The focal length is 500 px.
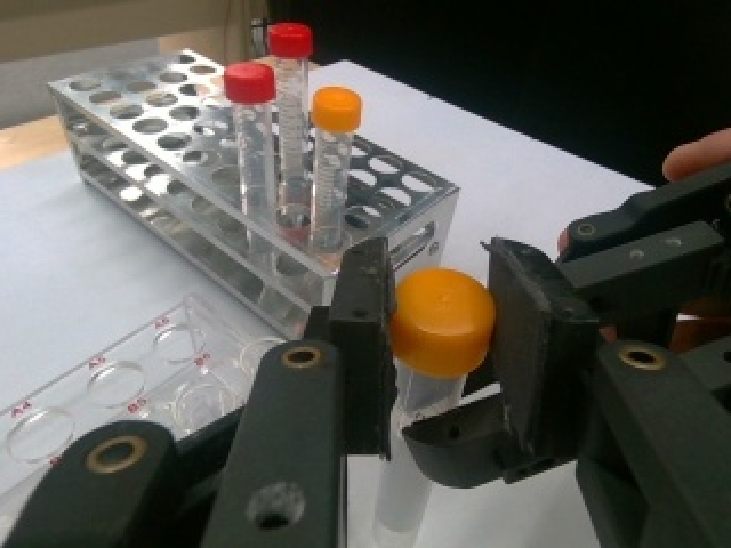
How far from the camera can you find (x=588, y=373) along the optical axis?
0.246 ft

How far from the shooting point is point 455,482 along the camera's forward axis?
0.112 m

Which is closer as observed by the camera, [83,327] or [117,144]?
[83,327]

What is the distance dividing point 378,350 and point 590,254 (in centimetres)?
8.6

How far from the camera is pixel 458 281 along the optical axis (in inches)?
4.13

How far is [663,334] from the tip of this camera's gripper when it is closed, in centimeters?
7.9

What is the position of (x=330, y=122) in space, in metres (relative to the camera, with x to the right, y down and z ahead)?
(-0.014, -0.063, 0.205)

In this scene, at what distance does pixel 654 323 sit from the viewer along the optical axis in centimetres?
13.8

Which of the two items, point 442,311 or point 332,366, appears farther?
point 442,311

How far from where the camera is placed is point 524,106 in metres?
1.057

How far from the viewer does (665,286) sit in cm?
12.9

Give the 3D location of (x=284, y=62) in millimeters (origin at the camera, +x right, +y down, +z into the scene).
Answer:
(-40, -104, 245)

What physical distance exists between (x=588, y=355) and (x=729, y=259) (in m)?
0.077

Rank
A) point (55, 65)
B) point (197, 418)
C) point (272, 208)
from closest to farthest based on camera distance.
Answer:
point (197, 418) → point (272, 208) → point (55, 65)

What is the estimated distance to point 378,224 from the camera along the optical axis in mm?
236

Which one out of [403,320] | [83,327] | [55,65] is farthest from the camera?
[55,65]

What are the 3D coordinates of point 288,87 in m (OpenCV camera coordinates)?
(-0.039, -0.095, 0.254)

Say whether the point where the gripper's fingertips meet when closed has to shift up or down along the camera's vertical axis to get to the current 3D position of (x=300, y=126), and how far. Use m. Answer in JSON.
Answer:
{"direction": "up", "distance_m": 0.082}

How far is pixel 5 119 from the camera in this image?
1788 millimetres

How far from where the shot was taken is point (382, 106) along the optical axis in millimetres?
506

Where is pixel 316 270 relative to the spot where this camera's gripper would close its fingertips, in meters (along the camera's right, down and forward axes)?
(-0.036, -0.004, 0.105)

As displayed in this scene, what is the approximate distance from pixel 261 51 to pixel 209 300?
1.712m

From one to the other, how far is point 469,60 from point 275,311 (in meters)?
1.011

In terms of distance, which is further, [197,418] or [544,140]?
[544,140]

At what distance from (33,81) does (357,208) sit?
7.664 feet

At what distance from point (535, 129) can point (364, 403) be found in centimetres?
110.8

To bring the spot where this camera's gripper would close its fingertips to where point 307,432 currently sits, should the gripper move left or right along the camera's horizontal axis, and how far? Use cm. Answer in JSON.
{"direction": "left", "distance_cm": 2.2}
